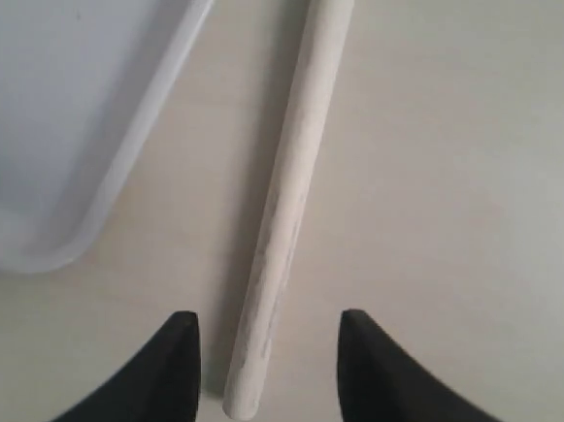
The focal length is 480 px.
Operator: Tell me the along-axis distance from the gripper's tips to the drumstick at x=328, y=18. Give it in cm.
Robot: approx. 7.2 cm
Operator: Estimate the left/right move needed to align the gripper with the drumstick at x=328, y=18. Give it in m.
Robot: right 0.020 m
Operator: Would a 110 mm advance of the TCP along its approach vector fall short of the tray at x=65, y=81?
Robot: no
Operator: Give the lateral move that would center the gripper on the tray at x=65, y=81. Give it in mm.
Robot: left 70 mm
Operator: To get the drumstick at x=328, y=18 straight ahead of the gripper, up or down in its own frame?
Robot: up
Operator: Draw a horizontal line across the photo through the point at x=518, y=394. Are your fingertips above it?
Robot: yes
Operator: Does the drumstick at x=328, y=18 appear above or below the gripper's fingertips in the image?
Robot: above
